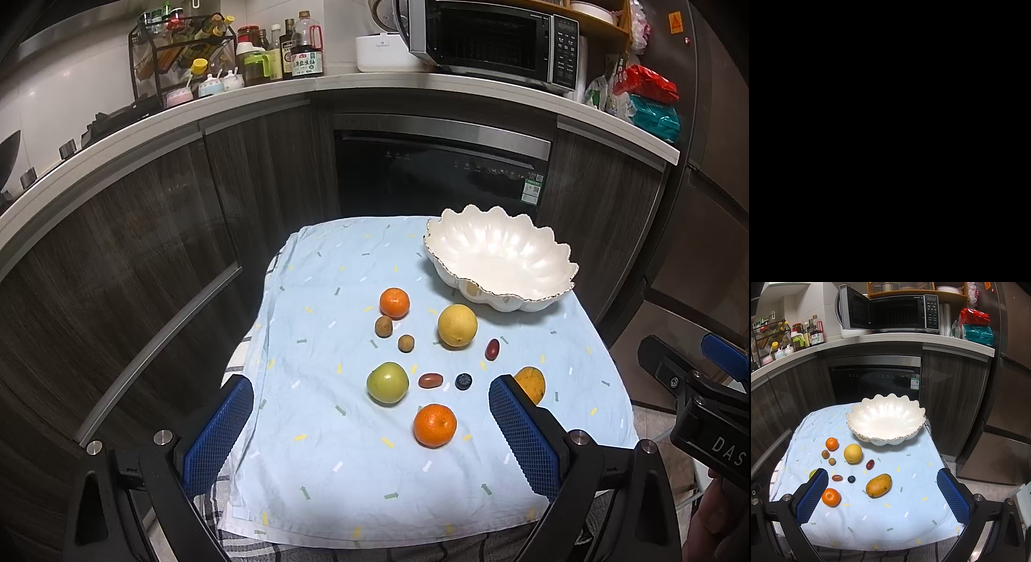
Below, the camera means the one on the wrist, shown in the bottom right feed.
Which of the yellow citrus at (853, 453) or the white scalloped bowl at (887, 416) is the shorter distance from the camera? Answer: the yellow citrus
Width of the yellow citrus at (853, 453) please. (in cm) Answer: 5.5 centimetres
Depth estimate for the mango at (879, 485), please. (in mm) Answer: 292 millimetres
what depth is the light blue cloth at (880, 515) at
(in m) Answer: 0.262 metres
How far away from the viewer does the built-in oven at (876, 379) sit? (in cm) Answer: 69.4 centimetres
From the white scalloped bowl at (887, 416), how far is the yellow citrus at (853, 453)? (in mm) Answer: 244 millimetres
